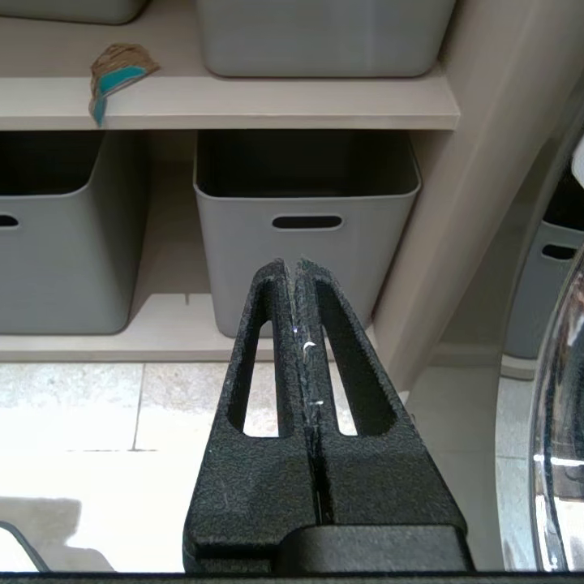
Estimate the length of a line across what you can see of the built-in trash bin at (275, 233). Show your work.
True size ≈ 23.4 cm
Edges: (203, 233), (400, 233)
Apparent size = 400 - 203 = 197 px
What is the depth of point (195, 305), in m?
0.86
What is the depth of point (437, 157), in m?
0.55
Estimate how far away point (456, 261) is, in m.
0.57
